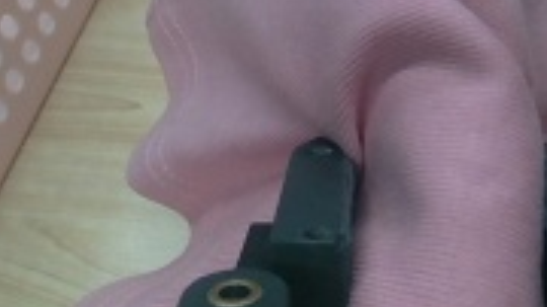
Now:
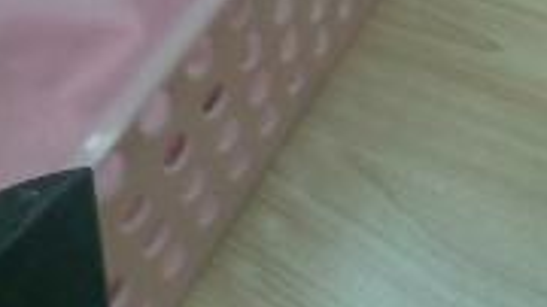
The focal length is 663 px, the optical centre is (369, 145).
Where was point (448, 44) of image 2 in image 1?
[102, 113]
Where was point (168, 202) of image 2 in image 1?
out of view
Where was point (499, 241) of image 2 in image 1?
[136, 254]
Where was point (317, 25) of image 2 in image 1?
out of view
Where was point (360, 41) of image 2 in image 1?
[37, 129]
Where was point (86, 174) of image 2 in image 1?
on the gripper
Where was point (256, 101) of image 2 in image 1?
out of view
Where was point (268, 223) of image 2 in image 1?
out of view
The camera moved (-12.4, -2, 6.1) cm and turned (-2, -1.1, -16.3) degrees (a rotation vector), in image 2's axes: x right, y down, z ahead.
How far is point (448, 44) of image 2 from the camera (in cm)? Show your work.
Match in image 1: (102, 113)
Lens distortion: small
With the camera's turn undone = (102, 113) rotated by (2, 1.1, 16.3) degrees = (138, 19)
Parallax in x = 138 − 448 = -310 px
Pixels from centre = 138 − 369 = -231 px
Depth = (focal length × move right − pixels from centre × move ahead) ÷ parallax = (663 × (-12.4) − (-231) × 6.1) ÷ (-310) = (-8221.2 − (-1409.1)) ÷ (-310) = -6812.1 ÷ (-310) = 22.0 cm
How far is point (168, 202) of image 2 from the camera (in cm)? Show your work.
Match in image 1: out of view, so can't triangulate
Depth by eye ≈ 14.7 cm
